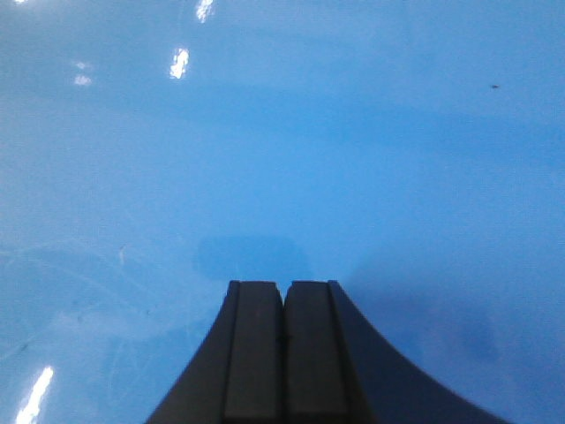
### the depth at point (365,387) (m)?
I'd say 0.068 metres.

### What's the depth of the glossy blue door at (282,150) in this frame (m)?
Roughly 0.183 metres.

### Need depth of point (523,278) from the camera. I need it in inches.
Roughly 6.3 inches.

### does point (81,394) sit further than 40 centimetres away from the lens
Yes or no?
no

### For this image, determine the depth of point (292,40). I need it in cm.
Maybe 20.7 centimetres.

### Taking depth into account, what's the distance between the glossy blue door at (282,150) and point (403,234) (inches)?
~2.3 inches

